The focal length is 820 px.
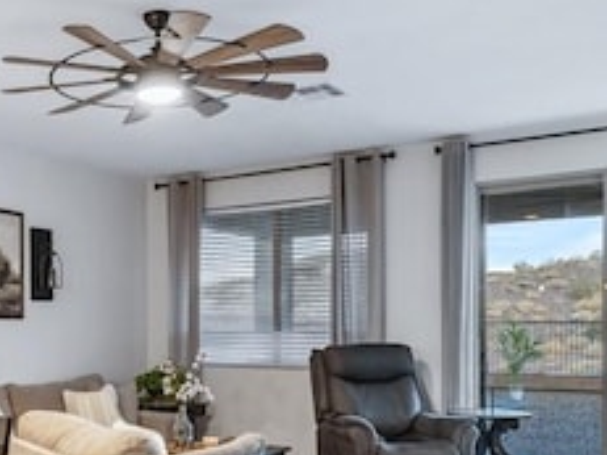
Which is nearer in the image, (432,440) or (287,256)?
(432,440)

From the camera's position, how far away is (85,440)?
8.84 ft

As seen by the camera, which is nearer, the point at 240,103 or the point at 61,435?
the point at 61,435

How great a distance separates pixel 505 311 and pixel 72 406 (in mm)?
3178

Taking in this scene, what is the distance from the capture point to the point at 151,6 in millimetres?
3423

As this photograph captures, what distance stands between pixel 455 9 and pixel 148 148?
9.39ft

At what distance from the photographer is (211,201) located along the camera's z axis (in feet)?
23.6

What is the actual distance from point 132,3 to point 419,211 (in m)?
3.53

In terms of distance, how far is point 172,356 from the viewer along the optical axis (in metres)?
7.00

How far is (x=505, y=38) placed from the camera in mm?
4269

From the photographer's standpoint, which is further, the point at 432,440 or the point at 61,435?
the point at 432,440

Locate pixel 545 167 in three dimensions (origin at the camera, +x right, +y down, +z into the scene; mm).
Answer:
(1570, -377, 6301)

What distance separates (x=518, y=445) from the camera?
6.35m

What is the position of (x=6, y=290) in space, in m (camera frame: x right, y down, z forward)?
(-2.13, 0.44, 5.63)

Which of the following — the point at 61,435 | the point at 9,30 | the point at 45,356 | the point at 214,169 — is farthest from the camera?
the point at 214,169

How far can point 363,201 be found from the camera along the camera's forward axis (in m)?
6.53

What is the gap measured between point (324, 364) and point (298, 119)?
1715mm

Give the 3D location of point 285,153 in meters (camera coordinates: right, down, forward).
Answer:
(-0.18, -0.56, 6.61)

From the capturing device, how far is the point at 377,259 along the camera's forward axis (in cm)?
645

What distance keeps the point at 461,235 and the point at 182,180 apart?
2359 millimetres

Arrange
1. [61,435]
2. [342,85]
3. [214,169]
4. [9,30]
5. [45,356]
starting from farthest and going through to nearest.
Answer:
[214,169] > [45,356] > [342,85] > [9,30] > [61,435]

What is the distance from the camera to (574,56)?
4.64 metres

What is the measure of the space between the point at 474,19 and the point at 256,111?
164 cm
